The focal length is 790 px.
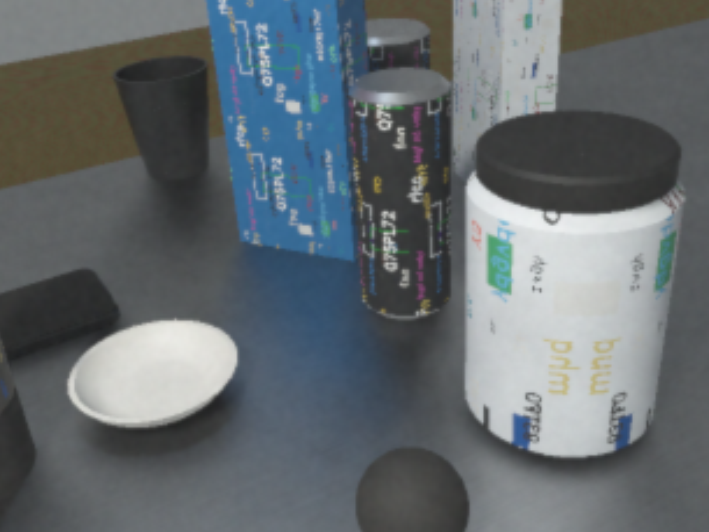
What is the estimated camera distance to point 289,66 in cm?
46.8

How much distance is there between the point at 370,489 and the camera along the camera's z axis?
11.59 inches

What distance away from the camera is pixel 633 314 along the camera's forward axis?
315mm

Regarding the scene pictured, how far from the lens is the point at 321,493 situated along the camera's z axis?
343 millimetres

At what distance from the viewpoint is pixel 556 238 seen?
297mm

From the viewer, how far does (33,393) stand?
0.41 metres

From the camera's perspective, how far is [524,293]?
315 millimetres
